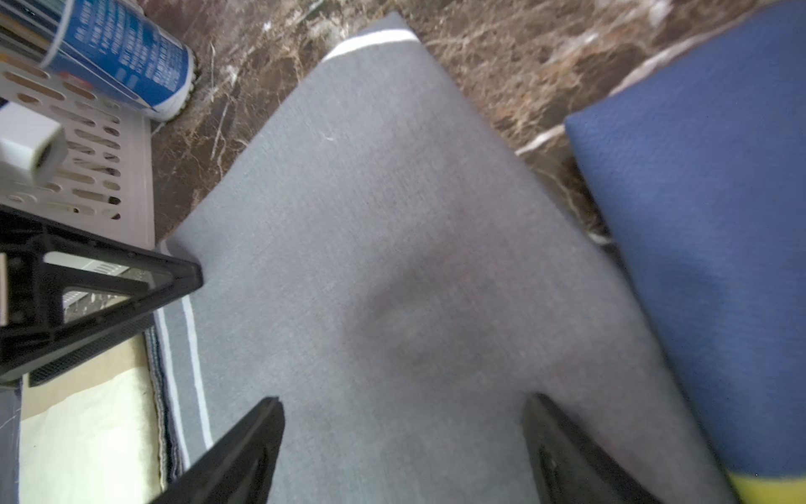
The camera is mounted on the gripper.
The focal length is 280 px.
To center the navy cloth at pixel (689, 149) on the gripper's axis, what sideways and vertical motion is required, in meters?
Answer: Right 0.081 meters / up 0.077 meters
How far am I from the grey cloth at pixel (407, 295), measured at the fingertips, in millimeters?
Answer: 42 millimeters
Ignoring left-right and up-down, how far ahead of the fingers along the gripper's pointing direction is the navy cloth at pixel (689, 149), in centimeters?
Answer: 2.2 centimeters
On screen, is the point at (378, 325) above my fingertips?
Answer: Yes
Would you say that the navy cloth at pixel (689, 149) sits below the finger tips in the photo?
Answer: No
